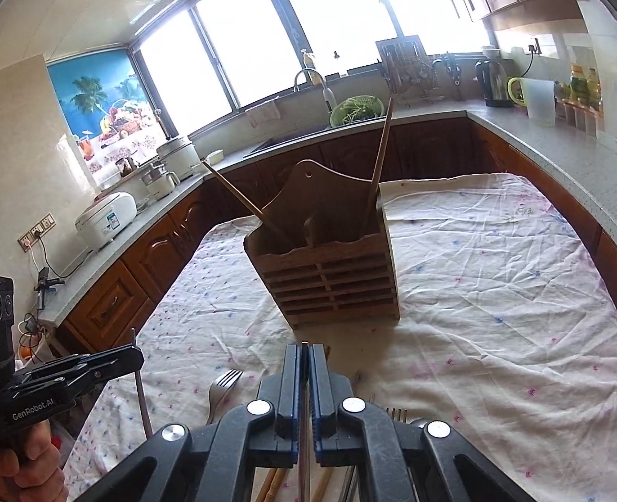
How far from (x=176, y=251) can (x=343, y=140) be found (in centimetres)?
96.1

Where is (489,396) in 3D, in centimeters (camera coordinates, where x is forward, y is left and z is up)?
(18.5, -16.6, -12.6)

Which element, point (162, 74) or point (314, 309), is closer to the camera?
point (314, 309)

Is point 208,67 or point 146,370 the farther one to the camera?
point 208,67

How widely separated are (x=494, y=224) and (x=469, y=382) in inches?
11.02

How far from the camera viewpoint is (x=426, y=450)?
5.6 centimetres

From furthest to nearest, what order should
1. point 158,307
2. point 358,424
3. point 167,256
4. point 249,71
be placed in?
point 249,71, point 167,256, point 158,307, point 358,424

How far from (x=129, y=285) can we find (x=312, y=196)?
104.9cm

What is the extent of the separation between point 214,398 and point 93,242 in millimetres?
1293

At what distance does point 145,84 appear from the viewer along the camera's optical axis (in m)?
1.821

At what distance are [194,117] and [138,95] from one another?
0.577 metres

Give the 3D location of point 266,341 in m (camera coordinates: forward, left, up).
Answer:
(0.345, 0.055, -0.116)

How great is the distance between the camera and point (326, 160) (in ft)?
4.206

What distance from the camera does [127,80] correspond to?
163.6 centimetres

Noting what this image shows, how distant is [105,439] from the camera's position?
0.855 feet

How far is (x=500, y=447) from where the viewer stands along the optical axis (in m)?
0.142

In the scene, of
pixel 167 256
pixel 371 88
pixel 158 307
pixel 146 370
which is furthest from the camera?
pixel 371 88

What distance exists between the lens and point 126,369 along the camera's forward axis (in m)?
0.151

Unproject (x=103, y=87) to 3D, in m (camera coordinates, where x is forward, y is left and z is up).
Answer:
(1.428, 1.557, 1.339)

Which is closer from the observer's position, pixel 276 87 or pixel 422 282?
pixel 422 282

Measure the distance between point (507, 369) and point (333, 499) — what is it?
198mm

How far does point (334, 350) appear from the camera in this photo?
29.9 cm

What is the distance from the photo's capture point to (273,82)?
176.8 cm
